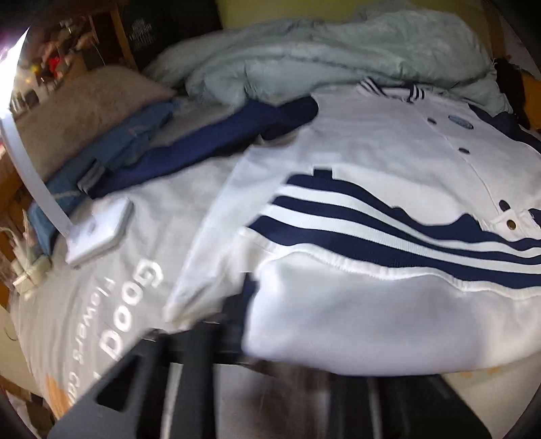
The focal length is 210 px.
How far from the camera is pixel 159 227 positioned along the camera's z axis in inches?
7.80

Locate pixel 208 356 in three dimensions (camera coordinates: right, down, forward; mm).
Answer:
(-20, 44, 58)

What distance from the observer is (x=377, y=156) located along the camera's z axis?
204 mm

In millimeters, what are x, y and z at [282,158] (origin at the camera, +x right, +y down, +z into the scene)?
(16, -79, 237)

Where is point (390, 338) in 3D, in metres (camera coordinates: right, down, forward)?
(0.049, 0.046, 0.065)

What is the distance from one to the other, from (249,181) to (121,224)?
0.167 meters

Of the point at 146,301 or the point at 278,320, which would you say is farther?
the point at 146,301

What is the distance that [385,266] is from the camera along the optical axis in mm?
105

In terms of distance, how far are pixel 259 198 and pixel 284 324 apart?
125 millimetres

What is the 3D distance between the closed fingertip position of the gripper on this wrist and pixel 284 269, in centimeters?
2.3

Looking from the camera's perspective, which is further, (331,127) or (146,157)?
(146,157)

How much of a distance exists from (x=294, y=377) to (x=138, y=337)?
112 millimetres

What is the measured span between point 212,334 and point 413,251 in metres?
0.124

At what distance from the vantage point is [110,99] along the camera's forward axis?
1.391 feet

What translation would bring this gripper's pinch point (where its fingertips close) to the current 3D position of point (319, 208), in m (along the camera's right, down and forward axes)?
(0.036, -0.047, 0.014)

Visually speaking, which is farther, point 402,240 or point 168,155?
point 168,155

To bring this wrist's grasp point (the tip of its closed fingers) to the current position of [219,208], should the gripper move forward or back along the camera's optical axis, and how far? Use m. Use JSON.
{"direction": "forward", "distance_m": 0.054}

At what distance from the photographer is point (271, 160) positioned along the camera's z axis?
0.237 metres

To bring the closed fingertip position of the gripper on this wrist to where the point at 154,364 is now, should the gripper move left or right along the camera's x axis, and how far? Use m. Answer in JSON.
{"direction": "left", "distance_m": 0.041}

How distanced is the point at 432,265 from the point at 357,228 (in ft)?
0.190

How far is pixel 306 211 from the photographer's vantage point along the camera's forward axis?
14.5 centimetres

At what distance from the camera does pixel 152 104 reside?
0.587 meters

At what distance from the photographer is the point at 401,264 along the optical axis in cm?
10.4

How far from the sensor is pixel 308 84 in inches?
17.72

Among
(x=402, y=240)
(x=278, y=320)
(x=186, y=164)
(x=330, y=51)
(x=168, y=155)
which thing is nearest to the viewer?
(x=278, y=320)

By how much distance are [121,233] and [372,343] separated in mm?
262

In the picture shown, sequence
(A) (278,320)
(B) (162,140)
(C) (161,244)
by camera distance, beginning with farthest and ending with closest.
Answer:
(B) (162,140), (C) (161,244), (A) (278,320)
